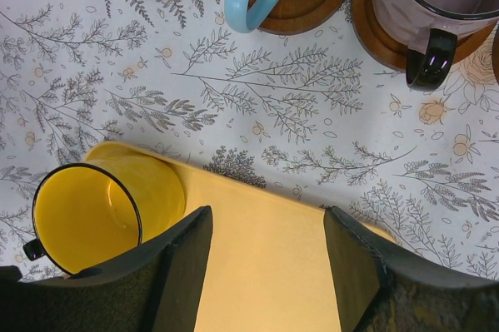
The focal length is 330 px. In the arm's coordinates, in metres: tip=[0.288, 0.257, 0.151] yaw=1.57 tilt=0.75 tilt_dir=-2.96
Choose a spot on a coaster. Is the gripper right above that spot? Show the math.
Coaster: at (301, 13)
Where the gripper would land: (297, 173)
Error right in the image ≈ 0.004 m
Error up in the image ≈ 0.130 m
Image right, in the arm's axes = (cos(yaw), sin(yaw)) = (cos(1.57), sin(1.57)) = (0.001, 1.000)
Image up, in the arm's axes = (-sin(yaw), cos(yaw)) = (-1.000, 0.001)
Move = error right * image right + error up * image up = 0.004 * (0.001, 1.000) + 0.130 * (-1.000, 0.001) = (-0.130, 0.004) m
New position = tip + move = (0.288, 0.257) + (-0.130, 0.004) = (0.158, 0.261) m
Length of the move = sqrt((-0.130)^2 + 0.004^2) = 0.130 m
Lined up (within 0.02 m)? 0.130 >= 0.02, so no
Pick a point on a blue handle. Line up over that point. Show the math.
Blue handle: at (242, 19)
Where the gripper would land: (297, 173)
Error right in the image ≈ -0.023 m
Error up in the image ≈ 0.102 m
Image right, in the arm's axes = (cos(yaw), sin(yaw)) = (cos(1.57), sin(1.57)) = (0.001, 1.000)
Image up, in the arm's axes = (-sin(yaw), cos(yaw)) = (-1.000, 0.001)
Move = error right * image right + error up * image up = -0.023 * (0.001, 1.000) + 0.102 * (-1.000, 0.001) = (-0.102, -0.023) m
New position = tip + move = (0.288, 0.257) + (-0.102, -0.023) = (0.186, 0.234) m
Length of the move = sqrt((-0.102)^2 + (-0.023)^2) = 0.105 m
Lined up to begin with (within 0.02 m)? 0.105 >= 0.02, so no
